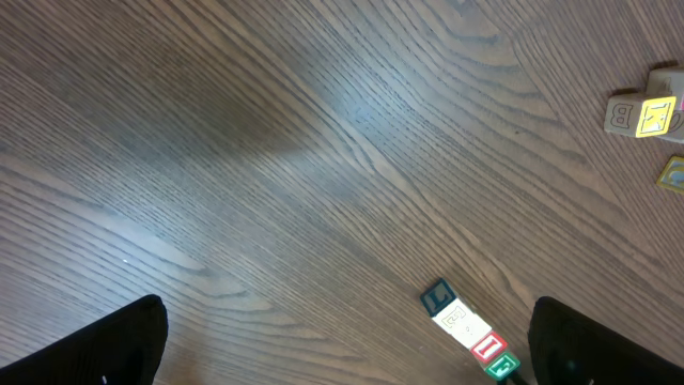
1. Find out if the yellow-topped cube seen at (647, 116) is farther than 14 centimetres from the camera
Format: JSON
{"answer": true}
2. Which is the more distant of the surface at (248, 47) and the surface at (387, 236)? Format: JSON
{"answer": "surface at (387, 236)"}
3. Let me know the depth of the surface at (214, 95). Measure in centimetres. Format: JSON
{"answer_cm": 23.4}
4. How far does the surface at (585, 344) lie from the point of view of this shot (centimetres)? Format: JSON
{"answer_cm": 7.2}
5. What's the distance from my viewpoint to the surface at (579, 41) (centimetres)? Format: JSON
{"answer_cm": 26.8}
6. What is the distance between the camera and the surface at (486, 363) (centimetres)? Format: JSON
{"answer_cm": 34.1}
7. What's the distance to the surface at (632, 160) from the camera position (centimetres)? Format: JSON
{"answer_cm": 32.0}
